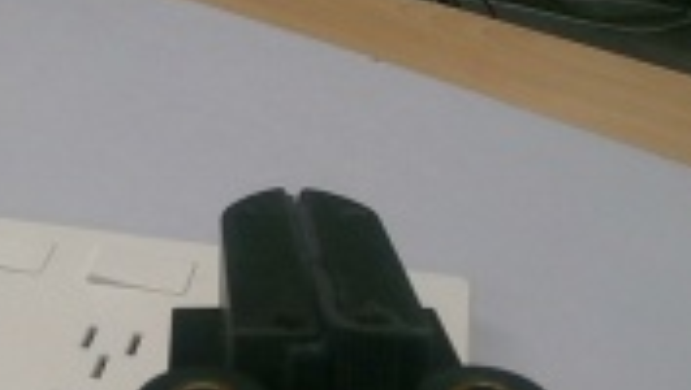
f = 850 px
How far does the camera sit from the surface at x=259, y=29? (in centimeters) 39.6 cm
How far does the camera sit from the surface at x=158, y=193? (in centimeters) 30.3 cm
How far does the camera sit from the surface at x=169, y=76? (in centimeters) 36.3 cm
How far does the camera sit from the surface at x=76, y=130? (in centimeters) 33.0 cm
